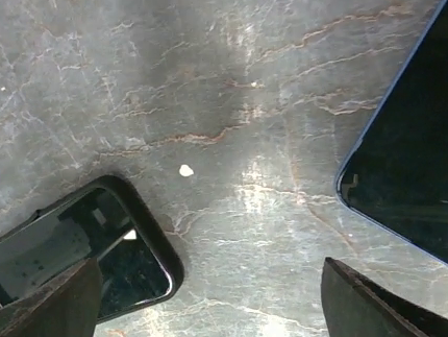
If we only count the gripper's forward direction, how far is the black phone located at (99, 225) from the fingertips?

Something like 6.9 cm.

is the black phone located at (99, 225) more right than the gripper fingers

no

